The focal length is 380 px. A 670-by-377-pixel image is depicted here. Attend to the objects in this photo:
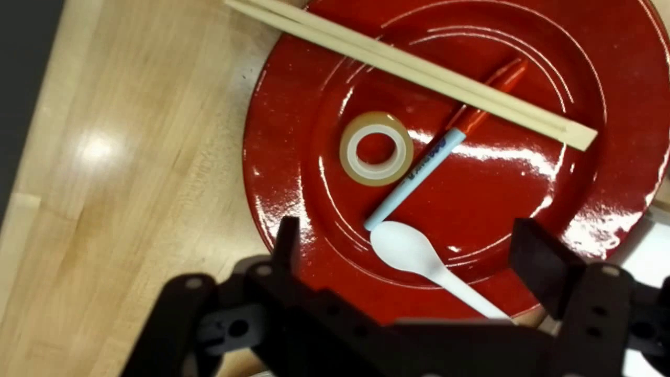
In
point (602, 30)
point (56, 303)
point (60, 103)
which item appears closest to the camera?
point (602, 30)

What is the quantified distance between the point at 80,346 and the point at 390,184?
0.29 m

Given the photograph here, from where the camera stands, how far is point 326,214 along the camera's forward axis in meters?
0.26

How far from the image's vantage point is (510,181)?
0.850ft

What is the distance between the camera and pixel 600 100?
0.23 metres

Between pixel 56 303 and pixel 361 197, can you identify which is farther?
pixel 56 303

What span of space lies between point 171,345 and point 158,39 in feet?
0.64

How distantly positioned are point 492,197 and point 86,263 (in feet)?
0.98

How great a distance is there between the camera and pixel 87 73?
0.23 metres

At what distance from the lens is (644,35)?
8.02 inches

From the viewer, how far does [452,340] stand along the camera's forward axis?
0.289ft

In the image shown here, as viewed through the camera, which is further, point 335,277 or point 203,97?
point 335,277

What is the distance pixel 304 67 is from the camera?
0.22 m

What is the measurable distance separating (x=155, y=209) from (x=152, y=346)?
20.3 cm

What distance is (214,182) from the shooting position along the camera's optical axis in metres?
0.26

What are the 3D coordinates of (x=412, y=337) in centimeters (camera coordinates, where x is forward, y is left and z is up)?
(8.6, -1.7, -3.3)

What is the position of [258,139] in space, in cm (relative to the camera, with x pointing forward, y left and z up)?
(22.7, 4.6, 3.0)

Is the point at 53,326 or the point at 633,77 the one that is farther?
the point at 53,326

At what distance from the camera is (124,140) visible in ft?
0.81

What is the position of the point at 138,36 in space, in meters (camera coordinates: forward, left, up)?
(0.222, 0.114, 0.088)

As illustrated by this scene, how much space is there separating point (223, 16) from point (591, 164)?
242mm

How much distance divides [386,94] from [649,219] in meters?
0.20

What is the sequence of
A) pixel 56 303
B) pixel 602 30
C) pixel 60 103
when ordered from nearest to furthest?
pixel 602 30
pixel 60 103
pixel 56 303
